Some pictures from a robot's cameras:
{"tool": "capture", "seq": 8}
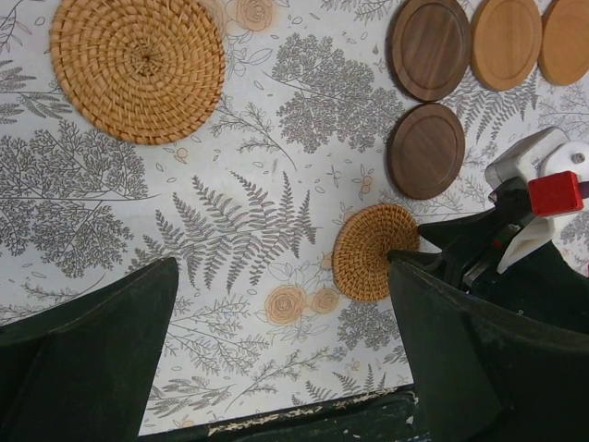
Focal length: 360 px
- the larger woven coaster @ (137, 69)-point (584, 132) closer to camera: the larger woven coaster @ (137, 69)
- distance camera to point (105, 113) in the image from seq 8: 9.2 inches
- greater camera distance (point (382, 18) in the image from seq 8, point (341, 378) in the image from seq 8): point (341, 378) in the image from seq 8
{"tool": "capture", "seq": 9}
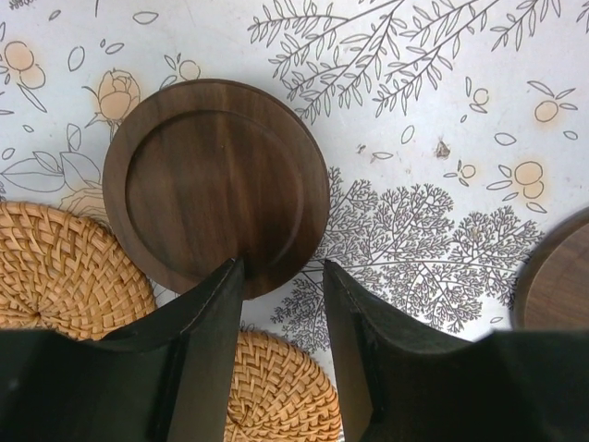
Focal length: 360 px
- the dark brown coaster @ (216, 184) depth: 5.5 inches
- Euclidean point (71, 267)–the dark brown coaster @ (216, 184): 2.9 inches
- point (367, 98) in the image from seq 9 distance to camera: 5.4 inches
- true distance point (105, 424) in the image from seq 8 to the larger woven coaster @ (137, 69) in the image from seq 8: 8.6 inches
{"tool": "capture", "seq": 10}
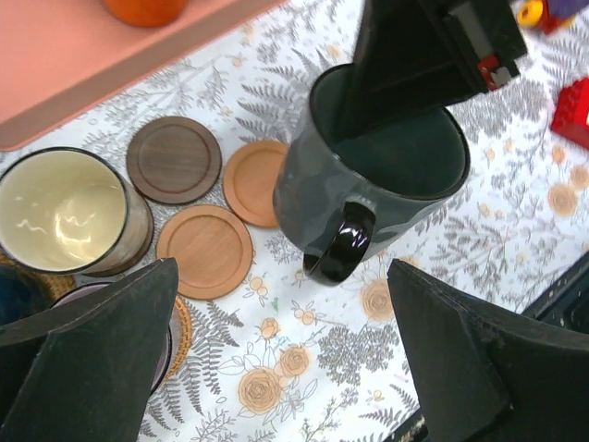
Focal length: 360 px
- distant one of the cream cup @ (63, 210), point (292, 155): the cream cup @ (63, 210)
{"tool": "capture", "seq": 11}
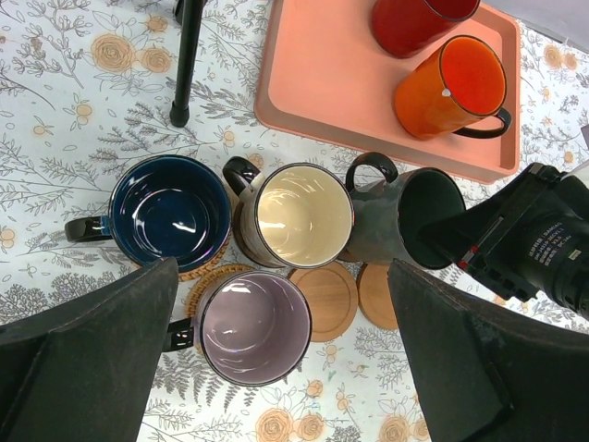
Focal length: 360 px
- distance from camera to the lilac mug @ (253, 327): 14.0 inches
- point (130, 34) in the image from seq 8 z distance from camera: 9.1 inches
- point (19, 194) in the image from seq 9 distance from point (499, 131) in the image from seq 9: 7.7 inches
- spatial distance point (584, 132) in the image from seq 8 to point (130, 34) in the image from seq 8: 19.4 inches
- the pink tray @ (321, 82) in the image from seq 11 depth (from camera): 16.3 inches
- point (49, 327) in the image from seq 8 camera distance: 3.0 inches
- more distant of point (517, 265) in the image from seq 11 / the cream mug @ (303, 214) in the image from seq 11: the cream mug @ (303, 214) in the image from seq 11
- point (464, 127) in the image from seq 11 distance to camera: 16.0 inches
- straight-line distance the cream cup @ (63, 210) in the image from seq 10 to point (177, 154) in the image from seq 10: 4.4 inches
